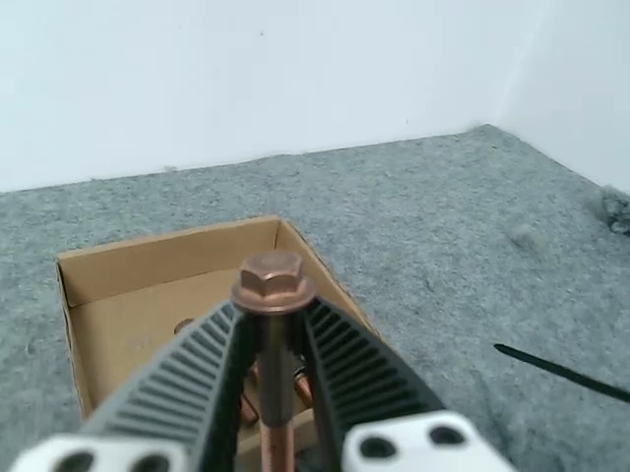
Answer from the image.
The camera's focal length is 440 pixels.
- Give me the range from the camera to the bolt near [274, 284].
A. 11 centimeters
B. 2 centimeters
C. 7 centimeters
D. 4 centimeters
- A.
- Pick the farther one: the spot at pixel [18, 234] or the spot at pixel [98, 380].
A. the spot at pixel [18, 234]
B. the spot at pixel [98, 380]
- A.
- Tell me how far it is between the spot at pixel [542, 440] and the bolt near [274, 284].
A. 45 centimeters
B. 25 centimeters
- B.
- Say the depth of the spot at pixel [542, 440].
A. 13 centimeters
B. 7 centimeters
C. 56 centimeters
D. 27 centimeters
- D.
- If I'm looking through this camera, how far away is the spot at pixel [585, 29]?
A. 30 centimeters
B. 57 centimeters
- B.
